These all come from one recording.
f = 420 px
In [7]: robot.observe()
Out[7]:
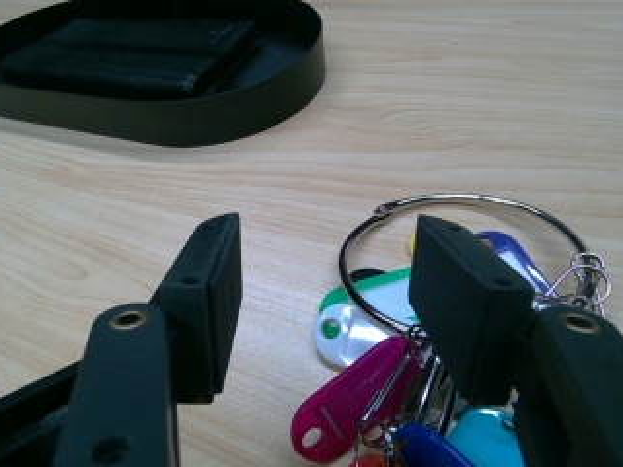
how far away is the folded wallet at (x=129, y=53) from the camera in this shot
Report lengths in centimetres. 29.5 cm
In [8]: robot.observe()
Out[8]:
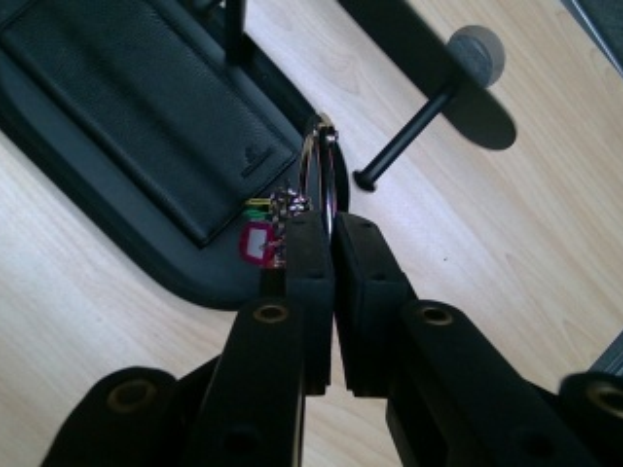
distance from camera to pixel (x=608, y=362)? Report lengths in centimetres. 112.7 cm
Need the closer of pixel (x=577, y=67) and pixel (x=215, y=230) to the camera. pixel (x=215, y=230)
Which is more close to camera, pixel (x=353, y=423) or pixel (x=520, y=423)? pixel (x=520, y=423)
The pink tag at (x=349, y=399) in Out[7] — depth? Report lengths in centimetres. 12.3 cm
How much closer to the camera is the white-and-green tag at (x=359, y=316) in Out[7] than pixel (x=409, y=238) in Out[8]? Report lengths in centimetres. 18.1 cm
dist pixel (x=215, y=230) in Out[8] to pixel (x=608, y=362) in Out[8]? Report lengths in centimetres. 122.9 cm
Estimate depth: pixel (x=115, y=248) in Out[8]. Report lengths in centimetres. 28.9 cm
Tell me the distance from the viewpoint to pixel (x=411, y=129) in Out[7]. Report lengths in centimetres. 23.6 cm
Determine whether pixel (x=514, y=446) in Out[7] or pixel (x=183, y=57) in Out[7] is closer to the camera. pixel (x=514, y=446) in Out[7]
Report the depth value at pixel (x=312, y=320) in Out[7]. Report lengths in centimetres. 16.0 cm
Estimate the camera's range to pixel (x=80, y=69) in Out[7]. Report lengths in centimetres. 28.8 cm
